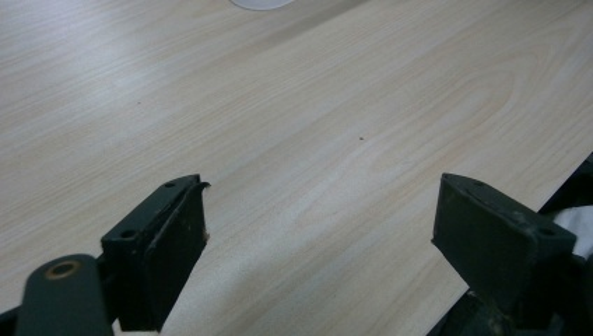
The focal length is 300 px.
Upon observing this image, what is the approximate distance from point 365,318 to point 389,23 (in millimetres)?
203

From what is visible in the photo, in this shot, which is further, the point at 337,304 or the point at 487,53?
the point at 487,53

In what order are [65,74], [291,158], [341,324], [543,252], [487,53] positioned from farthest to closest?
[487,53]
[65,74]
[291,158]
[341,324]
[543,252]

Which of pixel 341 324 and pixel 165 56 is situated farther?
pixel 165 56

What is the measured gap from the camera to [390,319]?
12.3cm

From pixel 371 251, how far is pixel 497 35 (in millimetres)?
195

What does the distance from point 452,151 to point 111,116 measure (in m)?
0.194

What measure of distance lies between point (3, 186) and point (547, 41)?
35.1 cm

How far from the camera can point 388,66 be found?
0.201 m

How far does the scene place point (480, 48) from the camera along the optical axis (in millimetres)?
213

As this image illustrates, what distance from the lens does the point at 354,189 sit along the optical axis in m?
0.154

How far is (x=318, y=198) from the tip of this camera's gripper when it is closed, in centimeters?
3.8

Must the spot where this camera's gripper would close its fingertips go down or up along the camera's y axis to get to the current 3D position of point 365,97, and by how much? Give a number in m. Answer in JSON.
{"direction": "up", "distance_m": 0.051}

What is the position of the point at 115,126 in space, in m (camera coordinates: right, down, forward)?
(-0.102, -0.024, 0.171)

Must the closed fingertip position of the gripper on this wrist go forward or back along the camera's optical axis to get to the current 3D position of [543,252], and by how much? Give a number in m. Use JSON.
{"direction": "back", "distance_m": 0.053}

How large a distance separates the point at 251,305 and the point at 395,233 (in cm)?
7.2

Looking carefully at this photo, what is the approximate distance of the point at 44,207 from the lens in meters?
0.145

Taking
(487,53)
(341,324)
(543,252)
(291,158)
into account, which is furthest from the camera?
(487,53)

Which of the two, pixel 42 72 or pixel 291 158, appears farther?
pixel 42 72

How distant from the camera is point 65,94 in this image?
0.596ft

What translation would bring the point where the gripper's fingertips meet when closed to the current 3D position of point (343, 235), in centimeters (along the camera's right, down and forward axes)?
(1.2, 2.4, 2.8)

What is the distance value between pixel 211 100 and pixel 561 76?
229 mm

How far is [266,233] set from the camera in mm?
141

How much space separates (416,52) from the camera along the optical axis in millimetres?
210

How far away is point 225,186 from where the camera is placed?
0.153 meters

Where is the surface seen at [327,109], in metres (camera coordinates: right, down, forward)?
(0.019, -0.035, 0.180)

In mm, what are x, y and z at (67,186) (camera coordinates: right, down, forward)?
(-115, 9, 151)
